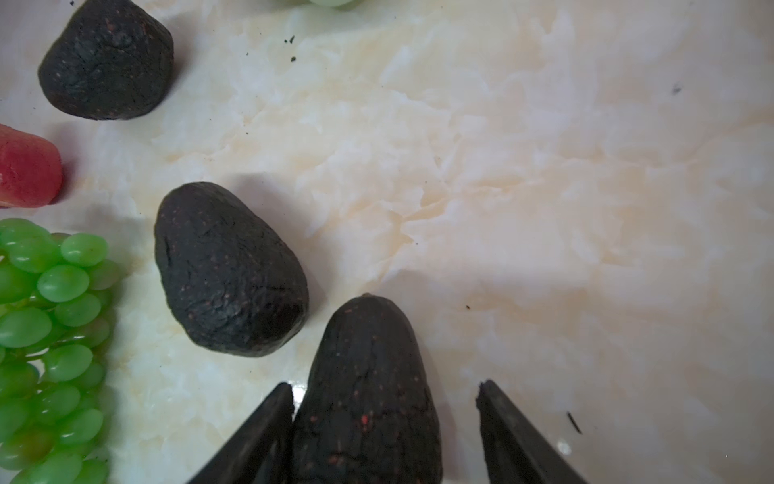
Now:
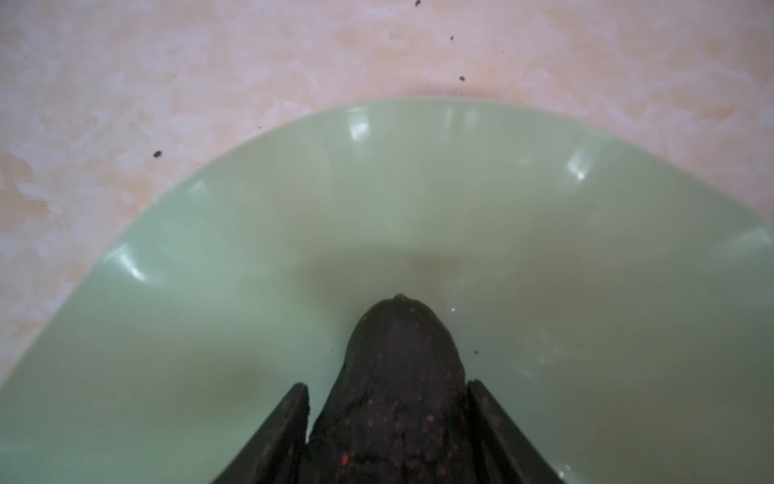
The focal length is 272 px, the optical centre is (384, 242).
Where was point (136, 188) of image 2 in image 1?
out of view
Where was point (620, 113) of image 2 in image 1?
out of view
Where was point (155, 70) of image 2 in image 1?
out of view
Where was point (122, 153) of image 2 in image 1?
out of view
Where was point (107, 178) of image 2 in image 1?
out of view
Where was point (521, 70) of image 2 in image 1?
out of view
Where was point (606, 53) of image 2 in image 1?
out of view
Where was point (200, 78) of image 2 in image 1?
out of view
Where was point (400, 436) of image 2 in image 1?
moved
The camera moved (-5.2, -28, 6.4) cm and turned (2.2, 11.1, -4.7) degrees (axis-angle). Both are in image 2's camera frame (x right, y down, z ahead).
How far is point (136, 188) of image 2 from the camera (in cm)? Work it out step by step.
Match in image 1: out of view, so can't triangulate
Estimated depth ≈ 14.7 cm
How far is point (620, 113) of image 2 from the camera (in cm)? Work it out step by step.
Match in image 1: out of view, so can't triangulate
Estimated depth ≈ 14.2 cm
